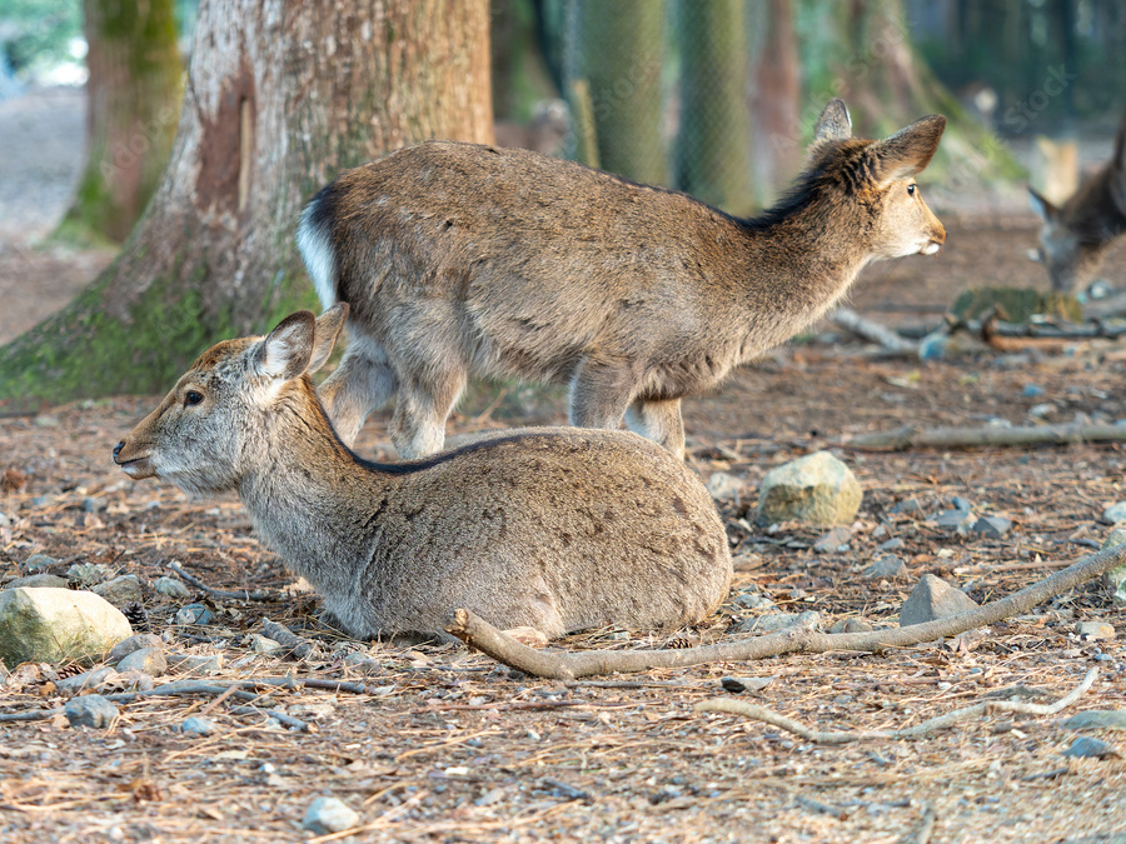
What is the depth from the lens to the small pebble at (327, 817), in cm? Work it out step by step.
Edges: (302, 818), (359, 818)
True span across the view ≈ 12.5 cm
Span in pixels = 359 − 302 = 57 px
Focal length ≈ 2680 px
Distance from the camera = focal length × true span ÷ span in pixels = 2680 × 12.5 ÷ 57 = 587.7 cm
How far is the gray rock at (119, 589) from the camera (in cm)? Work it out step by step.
Edges: (94, 593), (137, 577)
True span across the view ≈ 16.4 cm
Span in pixels = √((137 − 94)² + (593 − 577)²) = 46 px
Distance from the camera = focal length × true span ÷ span in pixels = 2680 × 16.4 ÷ 46 = 955.5 cm
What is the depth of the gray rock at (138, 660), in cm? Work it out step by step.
Edges: (118, 661), (167, 667)
True span across the view ≈ 14.6 cm
Span in pixels = √((167 − 118)² + (667 − 661)²) = 49 px
Distance from the camera = focal length × true span ÷ span in pixels = 2680 × 14.6 ÷ 49 = 798.5 cm
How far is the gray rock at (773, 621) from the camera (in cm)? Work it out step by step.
Edges: (738, 624), (820, 620)
True span across the view ≈ 27.5 cm
Span in pixels = √((820 − 738)² + (624 − 620)²) = 82 px
Distance from the camera = focal length × true span ÷ span in pixels = 2680 × 27.5 ÷ 82 = 898.8 cm
